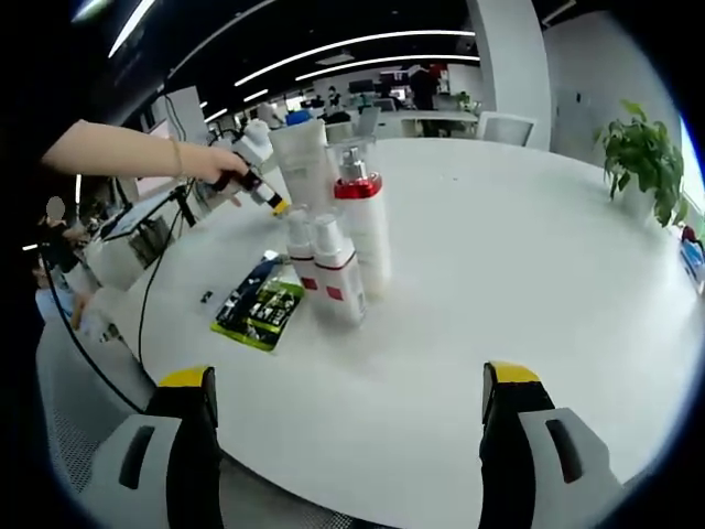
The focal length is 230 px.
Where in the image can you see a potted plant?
(639, 160)

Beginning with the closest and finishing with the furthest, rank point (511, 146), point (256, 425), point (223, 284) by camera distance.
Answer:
point (256, 425)
point (223, 284)
point (511, 146)

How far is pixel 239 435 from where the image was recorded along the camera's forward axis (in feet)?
0.507

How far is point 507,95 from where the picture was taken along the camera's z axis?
1538 millimetres

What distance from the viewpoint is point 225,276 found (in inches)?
13.92

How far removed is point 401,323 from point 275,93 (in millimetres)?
5891

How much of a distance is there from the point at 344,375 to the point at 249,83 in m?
5.990

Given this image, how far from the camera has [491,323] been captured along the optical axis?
0.201 m

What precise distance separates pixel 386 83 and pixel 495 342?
509.9 cm

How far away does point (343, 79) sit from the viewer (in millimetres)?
3969

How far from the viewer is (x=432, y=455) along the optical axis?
0.123 metres

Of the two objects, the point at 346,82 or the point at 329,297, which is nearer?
the point at 329,297

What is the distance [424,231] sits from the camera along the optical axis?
0.342 metres

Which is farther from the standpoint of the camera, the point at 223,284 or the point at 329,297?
the point at 223,284

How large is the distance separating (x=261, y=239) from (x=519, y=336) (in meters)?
0.432

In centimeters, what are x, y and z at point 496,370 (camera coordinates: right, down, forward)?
(6.9, 4.9, 8.5)

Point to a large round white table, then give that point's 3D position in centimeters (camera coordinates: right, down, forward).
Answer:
(530,331), at (18.6, 6.7, 17.9)

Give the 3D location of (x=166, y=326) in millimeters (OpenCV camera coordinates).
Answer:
(-291, 97, 282)

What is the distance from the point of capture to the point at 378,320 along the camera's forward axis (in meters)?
0.237

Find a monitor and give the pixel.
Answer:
(134, 217)
